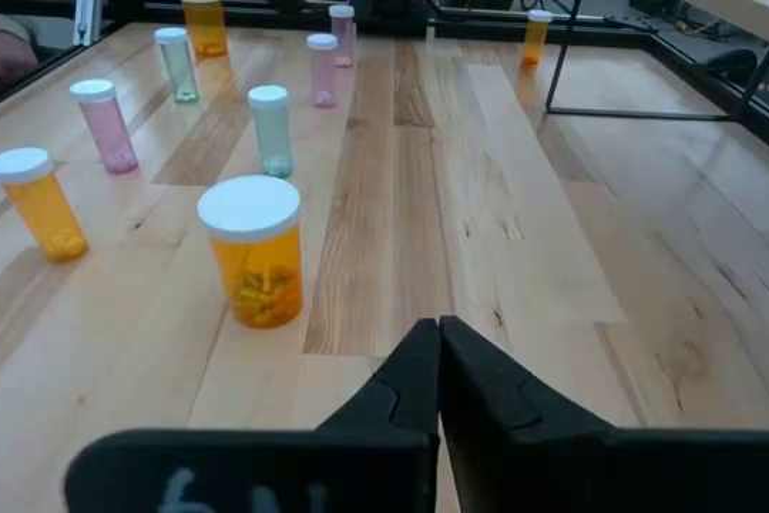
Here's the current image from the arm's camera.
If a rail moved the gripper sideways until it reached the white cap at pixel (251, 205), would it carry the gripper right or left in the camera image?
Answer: left
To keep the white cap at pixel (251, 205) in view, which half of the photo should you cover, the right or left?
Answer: right
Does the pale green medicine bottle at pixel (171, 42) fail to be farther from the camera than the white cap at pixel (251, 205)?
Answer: no
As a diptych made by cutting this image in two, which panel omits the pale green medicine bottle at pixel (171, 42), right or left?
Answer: right
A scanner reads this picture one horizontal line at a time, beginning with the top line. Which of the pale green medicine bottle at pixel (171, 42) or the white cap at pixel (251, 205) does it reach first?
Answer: the pale green medicine bottle
